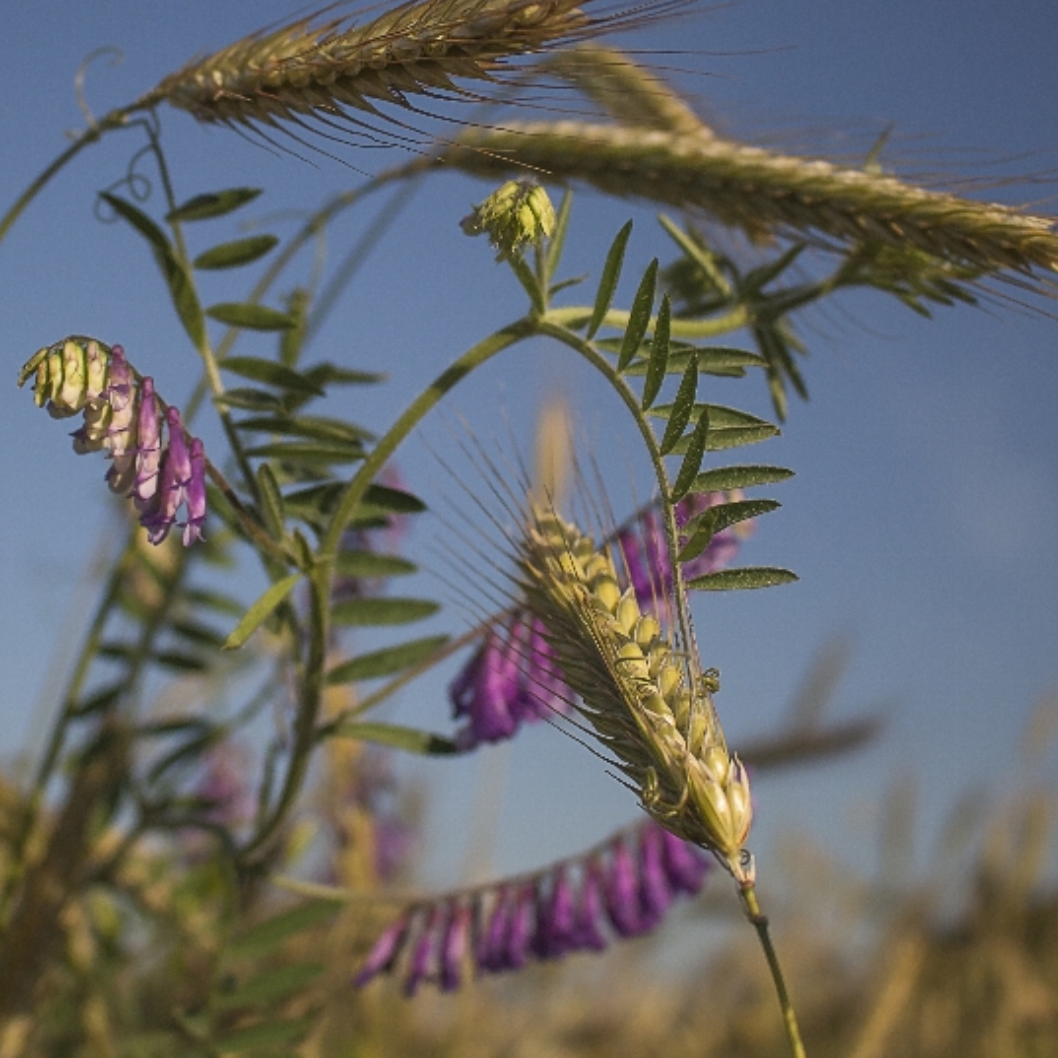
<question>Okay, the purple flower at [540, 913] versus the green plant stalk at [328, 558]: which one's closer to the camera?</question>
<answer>green plant stalk</answer>
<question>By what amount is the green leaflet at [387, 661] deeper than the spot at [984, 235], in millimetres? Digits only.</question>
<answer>51</answer>
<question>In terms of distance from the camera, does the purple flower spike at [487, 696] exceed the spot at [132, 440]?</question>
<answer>Yes.</answer>
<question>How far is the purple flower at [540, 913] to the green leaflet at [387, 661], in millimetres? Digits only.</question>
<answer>51</answer>
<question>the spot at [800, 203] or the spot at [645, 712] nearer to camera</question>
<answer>spot at [645, 712]</answer>
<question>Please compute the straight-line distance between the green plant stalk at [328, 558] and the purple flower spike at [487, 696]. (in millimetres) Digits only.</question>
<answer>42</answer>
